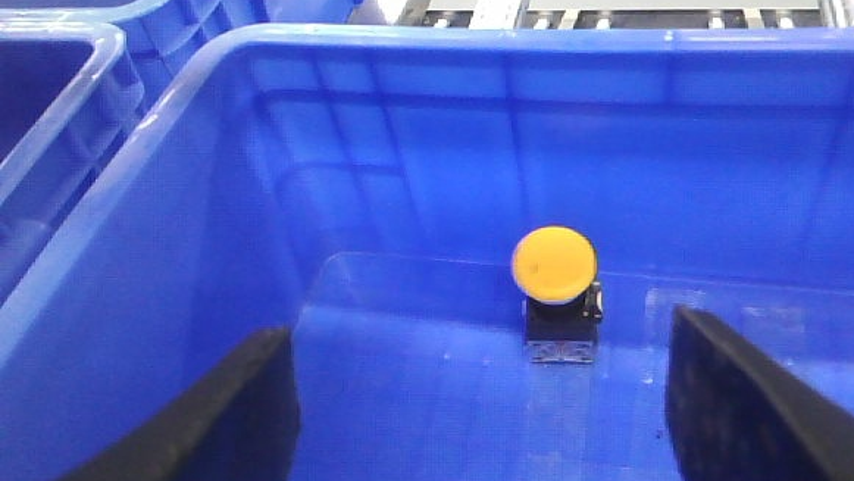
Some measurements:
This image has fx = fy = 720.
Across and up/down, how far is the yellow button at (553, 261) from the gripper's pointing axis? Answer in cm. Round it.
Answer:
Right: 4 centimeters, down: 8 centimeters
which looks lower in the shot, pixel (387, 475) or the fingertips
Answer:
Pixel (387, 475)
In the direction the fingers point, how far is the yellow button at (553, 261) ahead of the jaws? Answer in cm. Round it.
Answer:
~20 centimeters
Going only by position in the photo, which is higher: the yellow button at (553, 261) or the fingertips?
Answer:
The yellow button at (553, 261)
